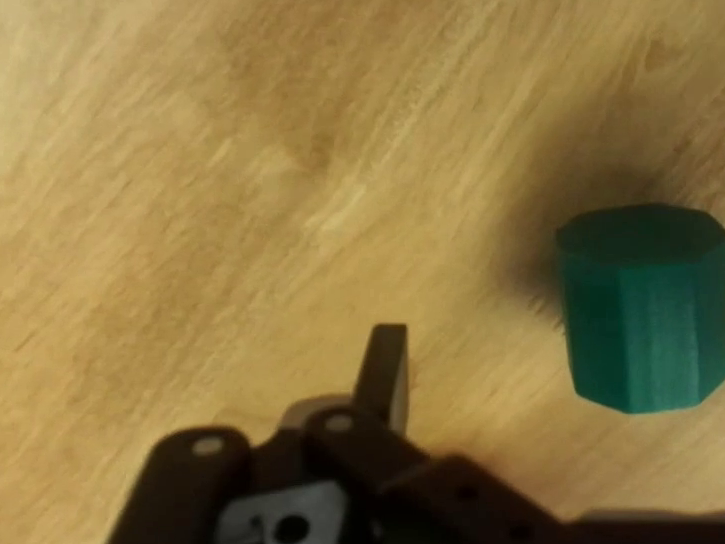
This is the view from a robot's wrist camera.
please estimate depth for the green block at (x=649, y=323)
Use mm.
151
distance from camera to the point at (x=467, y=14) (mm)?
167
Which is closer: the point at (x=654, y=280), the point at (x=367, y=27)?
point at (x=654, y=280)
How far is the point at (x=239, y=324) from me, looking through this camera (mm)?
208
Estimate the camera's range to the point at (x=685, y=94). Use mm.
167
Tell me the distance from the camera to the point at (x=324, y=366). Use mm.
210
